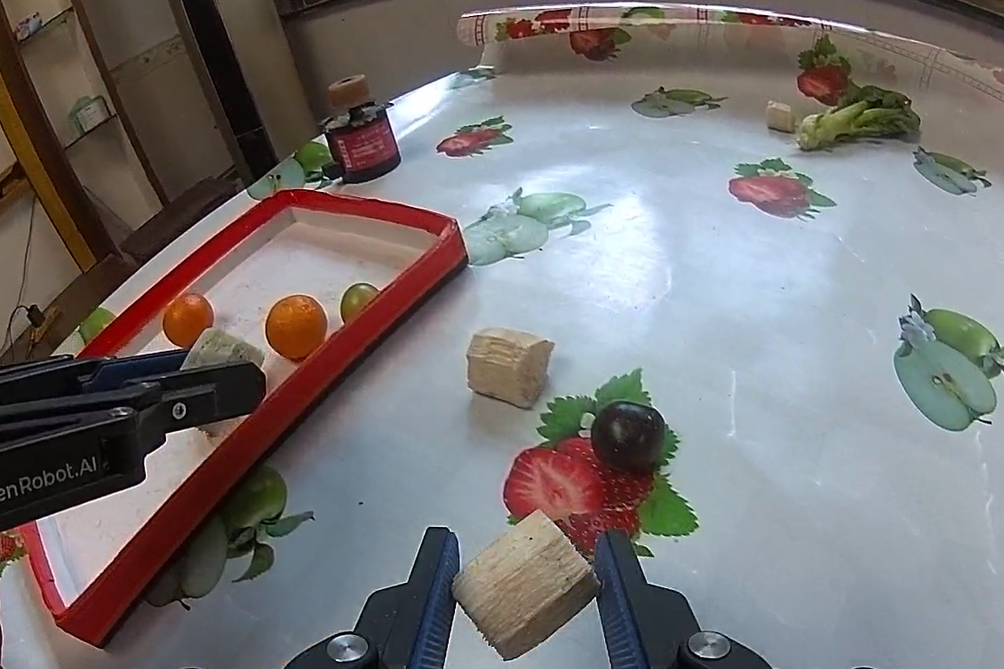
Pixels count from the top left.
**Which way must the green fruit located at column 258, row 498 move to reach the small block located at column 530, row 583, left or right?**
right

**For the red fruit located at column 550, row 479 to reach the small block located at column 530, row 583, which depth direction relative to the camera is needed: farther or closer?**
closer

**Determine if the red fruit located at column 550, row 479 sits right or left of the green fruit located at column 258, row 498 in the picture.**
right

